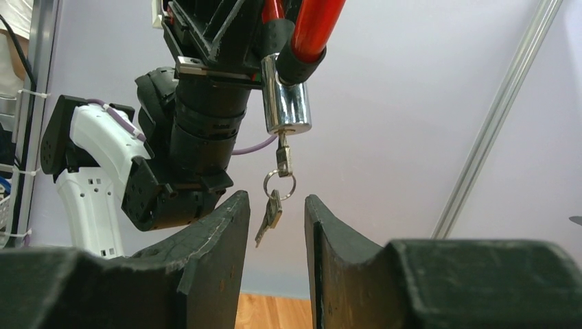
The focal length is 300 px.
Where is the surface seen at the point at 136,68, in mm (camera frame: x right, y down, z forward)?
(-300, -186, 579)

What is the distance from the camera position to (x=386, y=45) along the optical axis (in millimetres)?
675

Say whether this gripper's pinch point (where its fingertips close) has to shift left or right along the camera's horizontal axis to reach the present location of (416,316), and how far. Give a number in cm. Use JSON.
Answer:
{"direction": "right", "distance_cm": 1.9}

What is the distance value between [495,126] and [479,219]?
252 mm

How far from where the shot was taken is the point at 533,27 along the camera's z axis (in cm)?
73.2

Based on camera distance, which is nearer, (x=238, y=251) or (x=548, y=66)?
(x=238, y=251)

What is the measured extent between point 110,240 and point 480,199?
84.8cm

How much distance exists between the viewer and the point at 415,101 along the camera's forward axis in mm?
729

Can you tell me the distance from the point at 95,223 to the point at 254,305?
0.408 metres

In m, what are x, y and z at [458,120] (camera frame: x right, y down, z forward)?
(0.451, -0.111, 0.772)

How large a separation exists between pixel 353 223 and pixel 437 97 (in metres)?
0.388

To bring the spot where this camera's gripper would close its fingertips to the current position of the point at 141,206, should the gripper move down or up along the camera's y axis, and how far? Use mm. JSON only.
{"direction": "down", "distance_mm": 22}

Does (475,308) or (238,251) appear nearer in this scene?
(475,308)

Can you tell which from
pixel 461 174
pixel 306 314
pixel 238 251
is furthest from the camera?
pixel 461 174

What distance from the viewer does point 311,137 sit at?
0.698 m

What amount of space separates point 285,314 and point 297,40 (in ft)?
2.246

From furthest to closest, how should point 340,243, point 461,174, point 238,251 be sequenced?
point 461,174, point 238,251, point 340,243

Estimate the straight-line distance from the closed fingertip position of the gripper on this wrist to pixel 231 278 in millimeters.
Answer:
54

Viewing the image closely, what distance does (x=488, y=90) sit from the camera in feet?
2.516

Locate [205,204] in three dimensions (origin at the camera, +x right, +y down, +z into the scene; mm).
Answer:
(-82, 41, 292)

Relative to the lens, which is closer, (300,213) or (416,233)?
(300,213)

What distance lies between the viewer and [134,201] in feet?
0.900

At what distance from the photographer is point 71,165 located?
0.403m

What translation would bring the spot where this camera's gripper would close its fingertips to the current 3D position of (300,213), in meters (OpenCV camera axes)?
(0.039, 0.110, 0.596)

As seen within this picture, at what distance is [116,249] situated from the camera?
1.320 ft

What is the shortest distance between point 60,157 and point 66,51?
26.7 centimetres

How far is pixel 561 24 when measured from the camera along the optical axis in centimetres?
70.7
